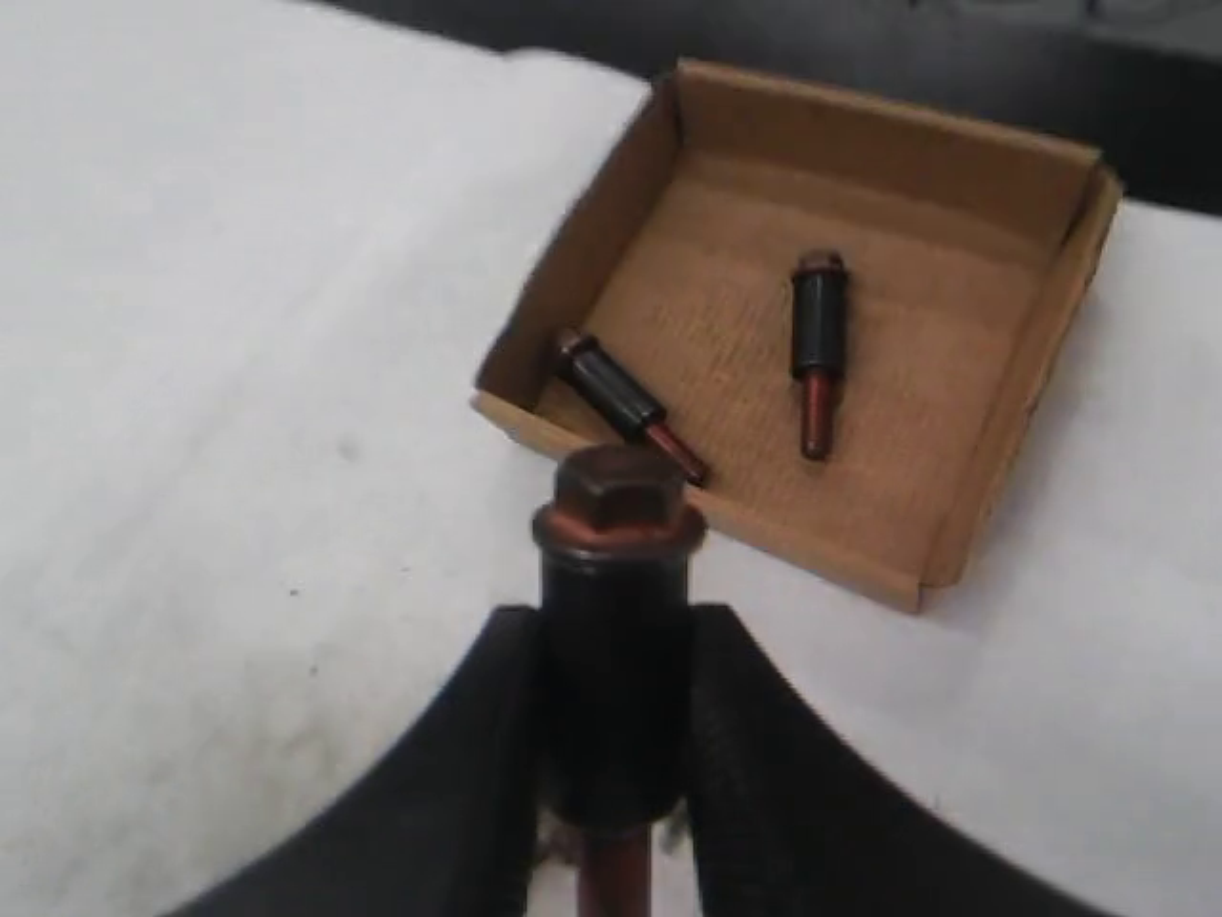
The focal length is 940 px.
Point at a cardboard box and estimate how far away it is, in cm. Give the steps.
Position in the image: (969, 224)
Opposite edges: (581, 199), (1037, 396)
Apparent span = √((1037 − 581)² + (396 − 199)²) = 497 px
Physical span ≈ 16.4 cm
Depth = focal length × physical span / apparent span = 940 × 16.4 / 497 = 31.0 cm
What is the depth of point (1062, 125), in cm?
33.7
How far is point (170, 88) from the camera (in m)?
0.440
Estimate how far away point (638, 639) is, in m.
0.104
